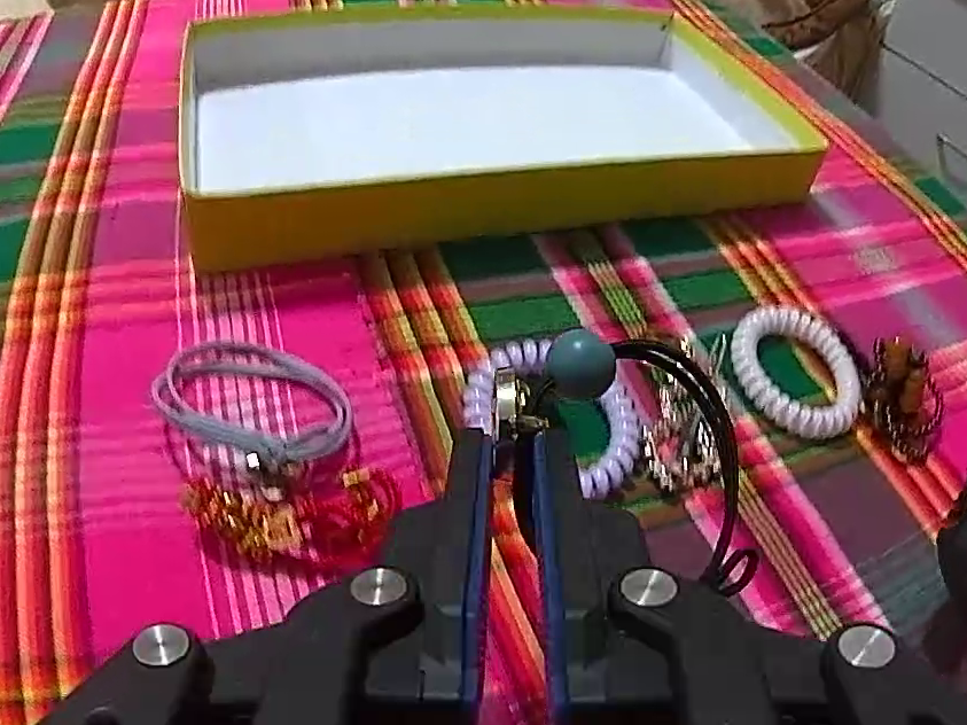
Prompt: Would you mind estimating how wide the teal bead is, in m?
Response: 0.014 m

